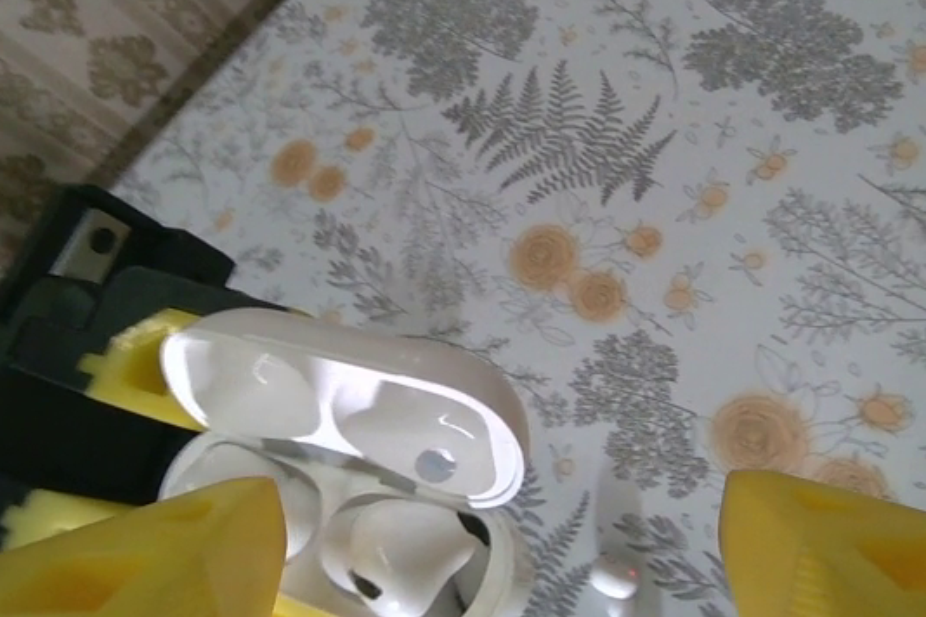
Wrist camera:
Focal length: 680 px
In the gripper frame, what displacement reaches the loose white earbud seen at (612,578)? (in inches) Shift 2.0 in right, 7.2 in down and 5.4 in forward.
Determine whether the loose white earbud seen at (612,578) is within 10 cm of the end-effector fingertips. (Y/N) N.
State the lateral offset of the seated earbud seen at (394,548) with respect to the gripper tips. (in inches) Estimate: 0.6 in left.
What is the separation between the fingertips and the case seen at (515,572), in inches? The case seen at (515,572) is 0.5 in away.
